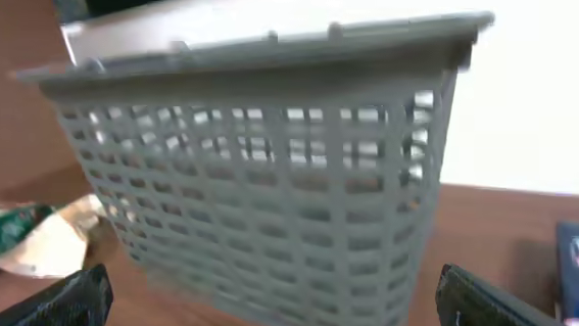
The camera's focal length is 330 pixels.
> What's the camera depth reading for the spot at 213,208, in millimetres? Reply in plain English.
The spot at 213,208 sits 283 millimetres from the camera.
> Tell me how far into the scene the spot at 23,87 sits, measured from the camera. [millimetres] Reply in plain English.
The estimated depth of the spot at 23,87 from the camera is 850 millimetres.
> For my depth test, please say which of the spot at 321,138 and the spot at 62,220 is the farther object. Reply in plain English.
Of the two, the spot at 321,138 and the spot at 62,220, the farther is the spot at 62,220.
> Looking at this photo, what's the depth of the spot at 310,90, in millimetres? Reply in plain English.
Relative to the camera, the spot at 310,90 sits at a depth of 186 millimetres.
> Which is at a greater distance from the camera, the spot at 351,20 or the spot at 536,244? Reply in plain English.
Between the spot at 351,20 and the spot at 536,244, the more distant from the lens is the spot at 351,20.
